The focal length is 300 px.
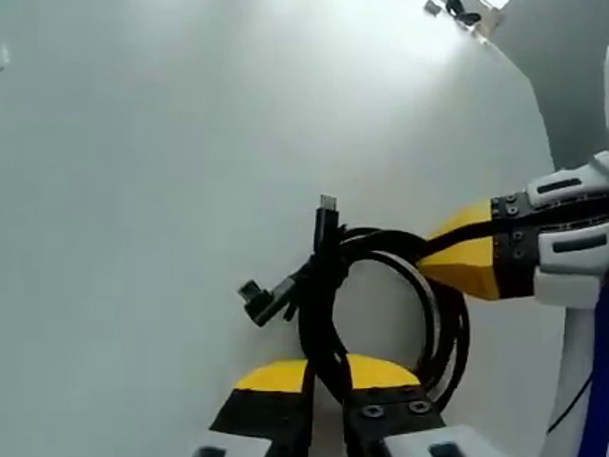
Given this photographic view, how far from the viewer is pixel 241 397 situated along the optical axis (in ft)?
0.259

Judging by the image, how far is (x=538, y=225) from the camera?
0.412 feet

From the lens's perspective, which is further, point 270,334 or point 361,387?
point 270,334

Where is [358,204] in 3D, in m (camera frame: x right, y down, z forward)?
(0.036, -0.016, 0.195)

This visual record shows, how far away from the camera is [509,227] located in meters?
0.134

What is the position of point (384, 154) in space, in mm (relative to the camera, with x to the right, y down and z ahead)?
(64, -60, 232)

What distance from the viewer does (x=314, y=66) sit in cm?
25.7

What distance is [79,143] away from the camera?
0.138 meters

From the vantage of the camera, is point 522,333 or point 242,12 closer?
point 522,333

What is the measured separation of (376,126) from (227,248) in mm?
171

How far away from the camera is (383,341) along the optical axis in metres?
0.156

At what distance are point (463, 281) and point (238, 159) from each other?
0.142m

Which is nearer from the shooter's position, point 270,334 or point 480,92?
point 270,334

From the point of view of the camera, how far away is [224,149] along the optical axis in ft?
0.574

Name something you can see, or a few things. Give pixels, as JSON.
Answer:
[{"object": "coiled black cable", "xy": [383, 300]}]

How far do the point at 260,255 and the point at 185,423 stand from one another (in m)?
0.091

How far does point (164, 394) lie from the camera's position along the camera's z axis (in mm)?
105

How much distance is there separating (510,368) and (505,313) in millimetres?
49
